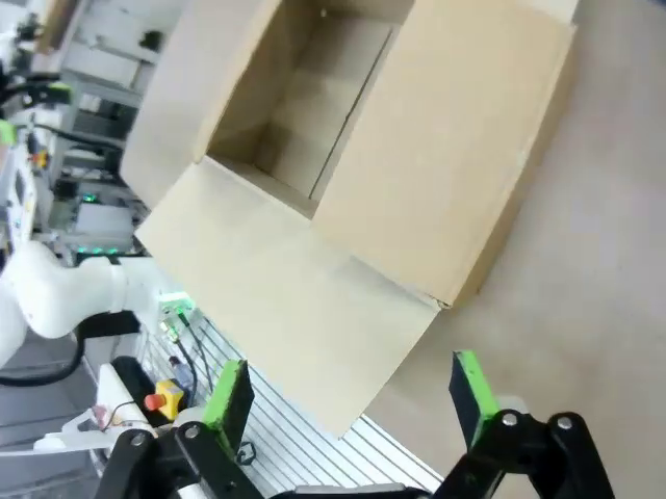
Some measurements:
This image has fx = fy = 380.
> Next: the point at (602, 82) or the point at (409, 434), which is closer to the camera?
point at (602, 82)
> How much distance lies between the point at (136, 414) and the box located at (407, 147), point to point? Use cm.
89.4
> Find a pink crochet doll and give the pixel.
Can't see any pink crochet doll
